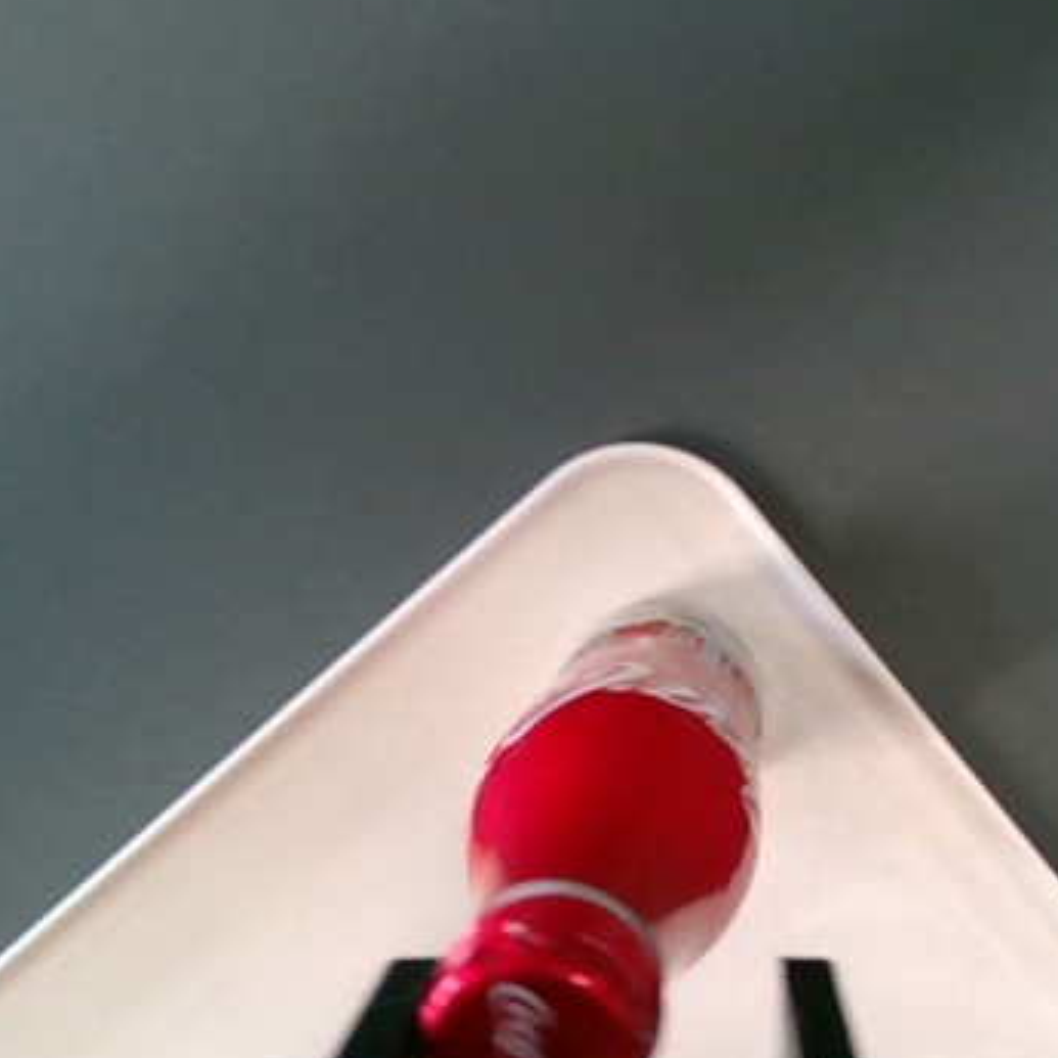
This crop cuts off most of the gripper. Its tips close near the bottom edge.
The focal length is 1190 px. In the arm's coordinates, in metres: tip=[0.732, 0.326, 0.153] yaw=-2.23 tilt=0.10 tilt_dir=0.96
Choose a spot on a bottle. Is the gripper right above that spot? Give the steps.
Bottle: pixel (617, 801)
Where the gripper would land: (595, 1021)
Offset right in the image: about 0.000 m
Offset up in the image: about 0.023 m
Image right, in the arm's axes = (cos(yaw), sin(yaw)) = (cos(-2.23), sin(-2.23)) = (-0.612, -0.790)
Image up, in the arm's axes = (-sin(yaw), cos(yaw)) = (0.790, -0.612)
Move = offset right * image right + offset up * image up = 0.000 * (-0.612, -0.790) + 0.023 * (0.790, -0.612) = (0.018, -0.014) m
New position = tip + move = (0.732, 0.326) + (0.018, -0.014) = (0.750, 0.312) m
Distance to move = sqrt(0.018^2 + (-0.014)^2) = 0.023 m
Lined up (within 0.02 m)? 0.023 >= 0.02, so no
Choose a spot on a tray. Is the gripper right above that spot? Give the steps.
Tray: pixel (964, 893)
Where the gripper would land: (595, 1021)
Offset right in the image: about 0.070 m
Offset up in the image: about -0.043 m, after correcting for the viewing angle (in raw pixels, the point is above the landing spot)
Image right, in the arm's axes = (cos(yaw), sin(yaw)) = (cos(-2.23), sin(-2.23)) = (-0.612, -0.790)
Image up, in the arm's axes = (-sin(yaw), cos(yaw)) = (0.790, -0.612)
Move = offset right * image right + offset up * image up = 0.070 * (-0.612, -0.790) + (-0.043) * (0.790, -0.612) = (-0.077, -0.029) m
New position = tip + move = (0.732, 0.326) + (-0.077, -0.029) = (0.655, 0.297) m
Distance to move = sqrt((-0.077)^2 + (-0.029)^2) = 0.082 m
Lined up (within 0.02 m)? 0.082 >= 0.02, so no
